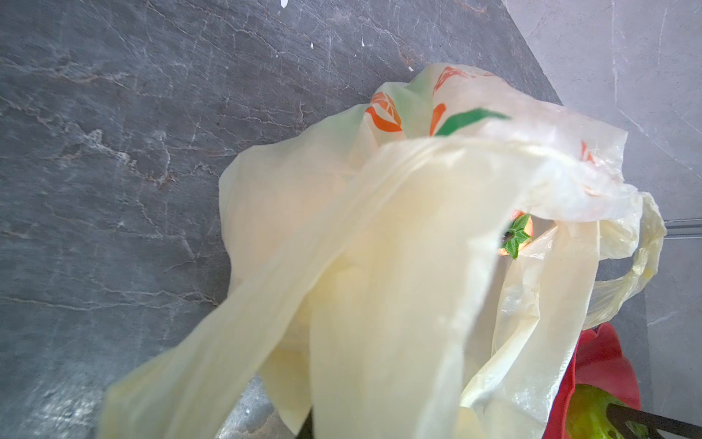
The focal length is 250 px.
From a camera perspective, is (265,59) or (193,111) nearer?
(193,111)

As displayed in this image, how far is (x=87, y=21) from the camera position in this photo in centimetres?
12.2

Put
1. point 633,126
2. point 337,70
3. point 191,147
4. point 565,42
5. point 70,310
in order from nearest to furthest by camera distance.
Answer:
point 70,310 < point 191,147 < point 337,70 < point 565,42 < point 633,126

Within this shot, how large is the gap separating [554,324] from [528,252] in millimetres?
59

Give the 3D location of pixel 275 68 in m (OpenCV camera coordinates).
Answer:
(-0.052, -0.092, 0.171)

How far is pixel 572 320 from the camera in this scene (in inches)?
7.87

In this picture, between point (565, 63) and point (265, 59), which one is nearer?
point (265, 59)

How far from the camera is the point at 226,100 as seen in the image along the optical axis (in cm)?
15.1

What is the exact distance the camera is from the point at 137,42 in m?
0.131

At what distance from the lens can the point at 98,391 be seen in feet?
0.351

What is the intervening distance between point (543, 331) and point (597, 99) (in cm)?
53.2

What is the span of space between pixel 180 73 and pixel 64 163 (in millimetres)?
69

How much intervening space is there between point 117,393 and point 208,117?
0.440 feet

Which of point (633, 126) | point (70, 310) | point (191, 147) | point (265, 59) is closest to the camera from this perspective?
point (70, 310)

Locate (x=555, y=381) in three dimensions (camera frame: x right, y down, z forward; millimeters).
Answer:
(169, 131, 202)

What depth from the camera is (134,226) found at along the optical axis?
0.120m

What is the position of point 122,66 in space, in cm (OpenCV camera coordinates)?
(-11.8, -7.0, 12.7)

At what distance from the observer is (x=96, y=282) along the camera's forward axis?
11.1 cm

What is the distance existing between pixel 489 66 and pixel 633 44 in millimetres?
299

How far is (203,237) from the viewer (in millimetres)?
135

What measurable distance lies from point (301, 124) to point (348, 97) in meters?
0.051

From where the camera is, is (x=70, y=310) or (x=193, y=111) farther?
(x=193, y=111)

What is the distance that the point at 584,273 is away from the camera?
0.660ft
